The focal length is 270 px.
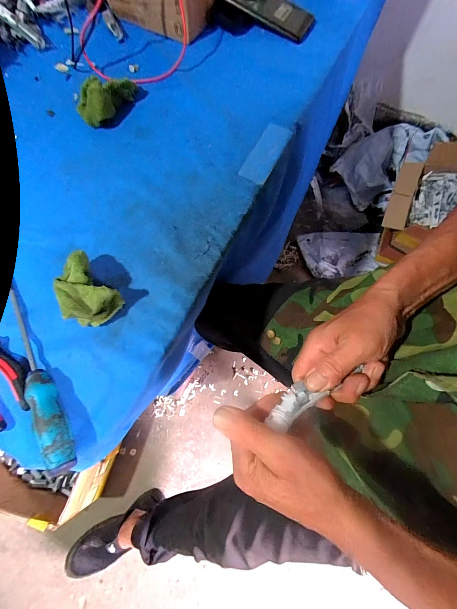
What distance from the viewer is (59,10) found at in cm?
52.5

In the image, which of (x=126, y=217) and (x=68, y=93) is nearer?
(x=126, y=217)

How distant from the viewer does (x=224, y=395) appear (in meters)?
0.893

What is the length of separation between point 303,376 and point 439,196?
3.013ft

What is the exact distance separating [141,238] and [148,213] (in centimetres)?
4.2

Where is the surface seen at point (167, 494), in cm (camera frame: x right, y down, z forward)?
(-18.2, 56.1, 80.5)

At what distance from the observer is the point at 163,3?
17.65 inches

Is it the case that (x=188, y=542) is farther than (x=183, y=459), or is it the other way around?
(x=183, y=459)

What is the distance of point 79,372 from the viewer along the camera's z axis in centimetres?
30.8

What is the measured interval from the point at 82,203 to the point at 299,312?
37.3 centimetres

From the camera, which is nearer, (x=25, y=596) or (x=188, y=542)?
(x=188, y=542)

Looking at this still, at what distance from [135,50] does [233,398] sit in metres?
0.893

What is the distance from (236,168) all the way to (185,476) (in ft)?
2.771

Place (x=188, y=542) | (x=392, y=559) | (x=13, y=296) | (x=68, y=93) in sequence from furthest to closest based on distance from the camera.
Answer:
(x=188, y=542), (x=68, y=93), (x=13, y=296), (x=392, y=559)

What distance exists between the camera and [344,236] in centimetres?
101.5

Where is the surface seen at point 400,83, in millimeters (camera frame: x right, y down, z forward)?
(493, -635, 781)

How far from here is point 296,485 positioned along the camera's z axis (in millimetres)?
212

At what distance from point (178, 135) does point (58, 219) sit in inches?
8.69

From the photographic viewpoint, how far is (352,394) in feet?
0.865

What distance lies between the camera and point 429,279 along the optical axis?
0.280 metres

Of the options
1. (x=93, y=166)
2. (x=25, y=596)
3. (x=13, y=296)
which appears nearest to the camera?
(x=13, y=296)

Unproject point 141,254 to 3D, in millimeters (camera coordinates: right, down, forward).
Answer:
(-114, -66, 358)

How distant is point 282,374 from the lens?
0.494m
